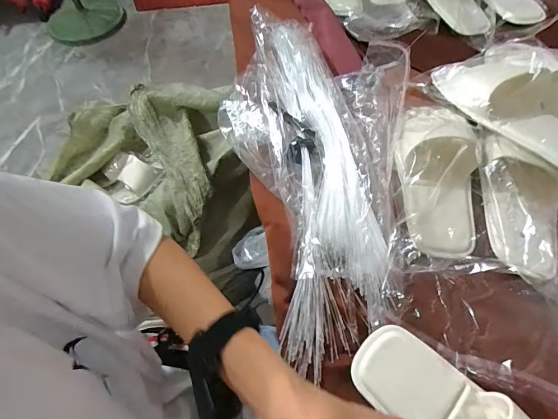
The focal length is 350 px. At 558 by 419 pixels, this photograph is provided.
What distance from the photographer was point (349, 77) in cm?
54.3

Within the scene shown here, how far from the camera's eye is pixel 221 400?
303 millimetres

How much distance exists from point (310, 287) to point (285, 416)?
0.17 meters

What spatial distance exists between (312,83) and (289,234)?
0.900 feet

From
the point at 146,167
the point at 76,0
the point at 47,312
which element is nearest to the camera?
the point at 47,312

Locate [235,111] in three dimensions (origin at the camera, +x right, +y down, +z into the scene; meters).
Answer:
(-0.069, -0.155, 0.552)

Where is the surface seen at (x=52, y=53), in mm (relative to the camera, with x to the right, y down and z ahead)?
(-1281, -881, 2004)

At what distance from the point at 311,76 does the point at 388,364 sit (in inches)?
17.24

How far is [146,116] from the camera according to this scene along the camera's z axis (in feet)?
3.04

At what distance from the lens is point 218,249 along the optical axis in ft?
3.02

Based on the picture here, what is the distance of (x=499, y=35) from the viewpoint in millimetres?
598

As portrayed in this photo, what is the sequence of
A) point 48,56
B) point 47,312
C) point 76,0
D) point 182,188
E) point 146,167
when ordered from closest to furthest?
1. point 47,312
2. point 182,188
3. point 146,167
4. point 48,56
5. point 76,0

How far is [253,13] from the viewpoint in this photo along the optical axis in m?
0.58

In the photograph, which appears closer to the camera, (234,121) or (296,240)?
(296,240)

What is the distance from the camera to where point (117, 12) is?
2137 millimetres

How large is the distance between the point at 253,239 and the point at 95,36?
211.4 cm

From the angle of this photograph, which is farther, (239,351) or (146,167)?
(146,167)

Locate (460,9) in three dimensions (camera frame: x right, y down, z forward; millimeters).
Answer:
(319, -350, 608)

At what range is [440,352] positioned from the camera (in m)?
0.36

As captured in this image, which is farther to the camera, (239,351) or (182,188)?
(182,188)

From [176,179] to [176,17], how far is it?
65.65 inches

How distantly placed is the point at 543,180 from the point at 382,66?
0.25m

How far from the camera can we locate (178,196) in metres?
0.85
